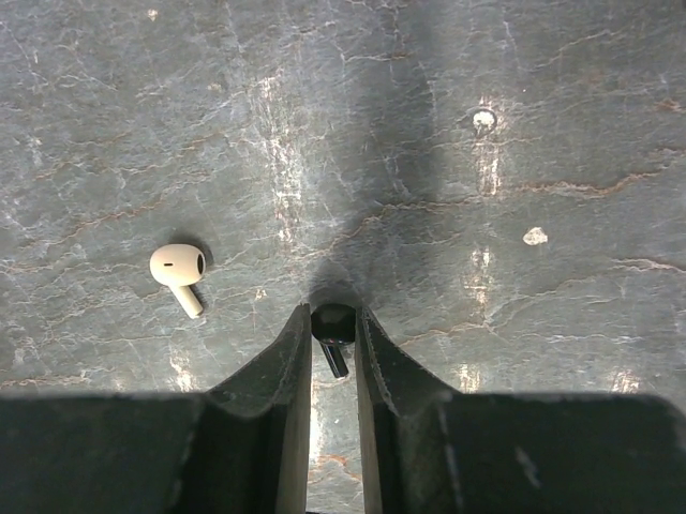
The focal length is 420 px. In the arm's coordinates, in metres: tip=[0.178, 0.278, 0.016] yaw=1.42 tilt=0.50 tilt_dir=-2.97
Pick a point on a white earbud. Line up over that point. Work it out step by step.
White earbud: at (177, 265)
Where the gripper would land: (335, 316)
Gap right in the image: about -0.054 m
Gap up in the image: about 0.019 m
Image right, in the arm's axes = (cos(yaw), sin(yaw)) = (cos(1.42), sin(1.42)) = (0.150, 0.989)
Image up, in the arm's axes = (-sin(yaw), cos(yaw)) = (-0.989, 0.150)
Move = gap right * image right + gap up * image up = -0.054 * (0.150, 0.989) + 0.019 * (-0.989, 0.150) = (-0.027, -0.051) m
New position = tip + move = (0.178, 0.278) + (-0.027, -0.051) = (0.151, 0.227) m
Length of the move = sqrt((-0.027)^2 + (-0.051)^2) = 0.058 m
Lined up already (within 0.02 m)? 0.058 >= 0.02, so no
